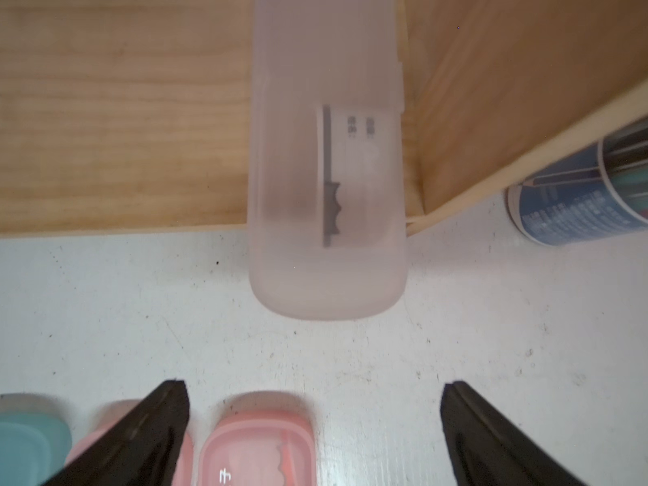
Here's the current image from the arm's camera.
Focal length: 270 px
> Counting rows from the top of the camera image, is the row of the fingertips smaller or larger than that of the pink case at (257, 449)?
smaller
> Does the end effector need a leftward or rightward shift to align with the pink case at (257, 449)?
left
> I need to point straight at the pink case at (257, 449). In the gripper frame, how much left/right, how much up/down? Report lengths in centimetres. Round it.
left: 4 / down: 10
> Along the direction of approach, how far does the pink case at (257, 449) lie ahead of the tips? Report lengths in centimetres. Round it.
4
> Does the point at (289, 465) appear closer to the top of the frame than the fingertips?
no
